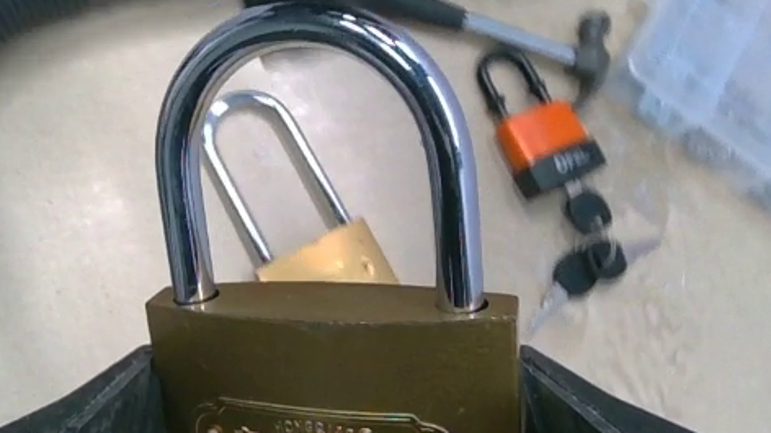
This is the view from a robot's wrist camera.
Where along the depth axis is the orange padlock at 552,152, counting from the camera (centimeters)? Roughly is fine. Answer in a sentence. The camera sees the orange padlock at 552,152 at a depth of 35 centimeters.
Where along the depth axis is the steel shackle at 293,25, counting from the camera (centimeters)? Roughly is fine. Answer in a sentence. The camera sees the steel shackle at 293,25 at a depth of 11 centimeters.
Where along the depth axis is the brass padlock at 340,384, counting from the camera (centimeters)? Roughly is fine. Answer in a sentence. The camera sees the brass padlock at 340,384 at a depth of 12 centimeters.
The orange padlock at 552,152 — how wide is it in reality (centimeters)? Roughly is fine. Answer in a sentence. The true width of the orange padlock at 552,152 is 4 centimeters.
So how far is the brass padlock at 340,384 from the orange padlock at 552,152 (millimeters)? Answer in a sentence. The brass padlock at 340,384 and the orange padlock at 552,152 are 263 millimeters apart.
